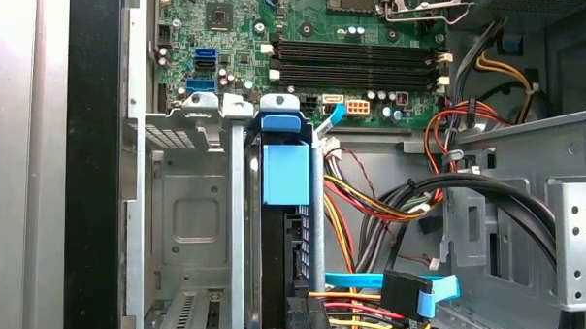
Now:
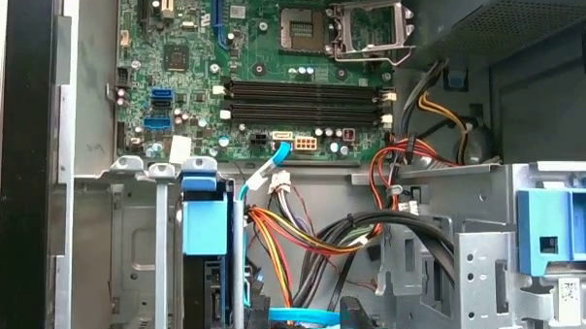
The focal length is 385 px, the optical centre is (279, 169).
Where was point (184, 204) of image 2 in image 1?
[264, 147]
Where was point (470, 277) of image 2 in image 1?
[575, 231]
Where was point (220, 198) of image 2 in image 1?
[299, 143]
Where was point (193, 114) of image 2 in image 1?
[238, 76]
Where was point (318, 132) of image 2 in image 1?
[371, 95]
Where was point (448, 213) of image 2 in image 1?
[523, 173]
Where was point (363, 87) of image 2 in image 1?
[416, 49]
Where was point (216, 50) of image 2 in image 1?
[261, 9]
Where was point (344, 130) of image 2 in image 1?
[397, 94]
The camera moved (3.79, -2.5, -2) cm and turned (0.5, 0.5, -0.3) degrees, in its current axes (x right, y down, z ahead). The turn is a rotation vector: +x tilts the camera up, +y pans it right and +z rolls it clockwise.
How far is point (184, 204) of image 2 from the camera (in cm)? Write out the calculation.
Match in image 1: (264, 147)
Lens distortion: small
With the camera's turn undone = (264, 147) rotated by (-0.5, -0.5, 0.3) degrees = (261, 150)
Parallax in x = 261 - 184 = 77 px
Pixels from centre = 261 - 279 = -18 px
Depth = (focal length * move right - pixels from centre * move ahead) / parallax = (385 * 3.79 - (-18) * (-2)) / 77 = (1459.15 - 36) / 77 = 1423.15 / 77 = 18.5 cm
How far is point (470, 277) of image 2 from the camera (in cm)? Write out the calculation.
Match in image 1: (575, 231)
Lens distortion: small
With the camera's turn undone = (575, 231) rotated by (-0.5, -0.5, 0.3) degrees = (570, 236)
Parallax in x = 570 - 470 = 100 px
Pixels from centre = 570 - 279 = 291 px
Depth = (focal length * move right - pixels from centre * move ahead) / parallax = (385 * 3.79 - 291 * (-2)) / 100 = (1459.15 - (-582)) / 100 = 2041.15 / 100 = 20.4 cm
